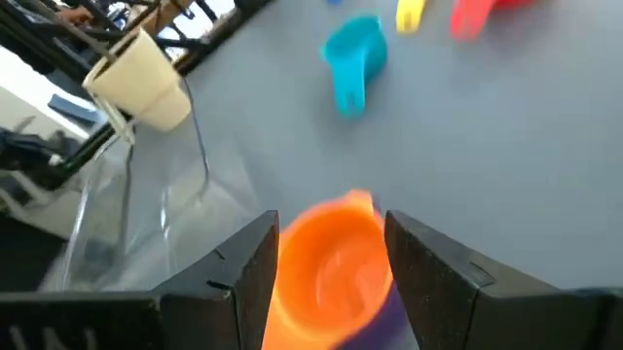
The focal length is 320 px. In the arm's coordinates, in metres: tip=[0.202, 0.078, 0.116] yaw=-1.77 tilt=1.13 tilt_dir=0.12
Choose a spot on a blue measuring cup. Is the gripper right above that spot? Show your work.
Blue measuring cup: pixel (353, 59)
Going straight down, the gripper lands at: (447, 320)
Offset right in the image ≈ -0.017 m
Offset up in the image ≈ 0.246 m
Image right, in the arm's axes = (cos(yaw), sin(yaw)) = (cos(-1.77), sin(-1.77)) = (-0.198, -0.980)
Image up, in the arm's axes = (-sin(yaw), cos(yaw)) = (0.980, -0.198)
Move = offset right * image right + offset up * image up = -0.017 * (-0.198, -0.980) + 0.246 * (0.980, -0.198) = (0.244, -0.032) m
Target = tip + move = (0.202, 0.078) + (0.244, -0.032) = (0.446, 0.046) m
Distance to move = sqrt(0.244^2 + (-0.032)^2) = 0.246 m
Lined up (within 0.02 m)? 0.246 >= 0.02, so no
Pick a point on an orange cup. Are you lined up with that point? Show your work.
Orange cup: pixel (334, 280)
Going straight down, the gripper lands at: (447, 320)
Offset right in the image ≈ -0.070 m
Offset up in the image ≈ 0.035 m
Image right, in the arm's axes = (cos(yaw), sin(yaw)) = (cos(-1.77), sin(-1.77)) = (-0.198, -0.980)
Image up, in the arm's axes = (-sin(yaw), cos(yaw)) = (0.980, -0.198)
Move = offset right * image right + offset up * image up = -0.070 * (-0.198, -0.980) + 0.035 * (0.980, -0.198) = (0.048, 0.062) m
Target = tip + move = (0.202, 0.078) + (0.048, 0.062) = (0.250, 0.140) m
Distance to move = sqrt(0.048^2 + 0.062^2) = 0.078 m
Lined up (within 0.02 m)? 0.078 >= 0.02, so no
